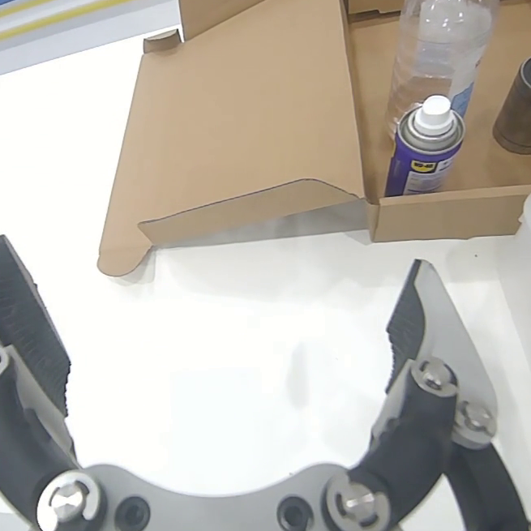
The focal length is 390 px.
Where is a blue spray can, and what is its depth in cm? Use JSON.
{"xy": [428, 139], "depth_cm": 26.1}
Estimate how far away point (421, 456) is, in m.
0.07
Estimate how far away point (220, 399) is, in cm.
31.8
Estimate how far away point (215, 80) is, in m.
0.44
